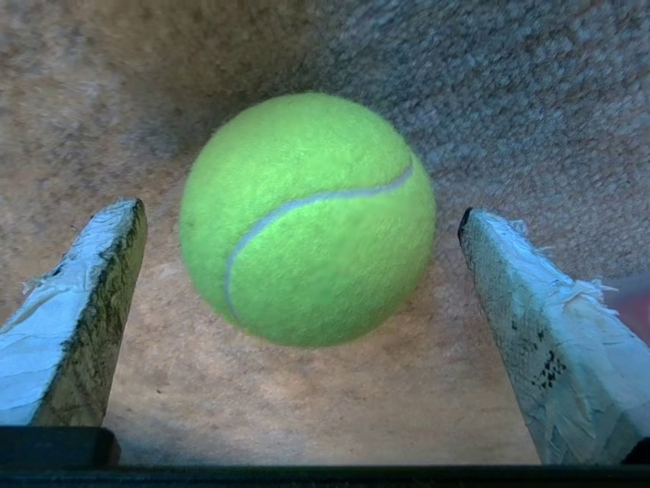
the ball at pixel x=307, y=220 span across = 6.2 centimeters
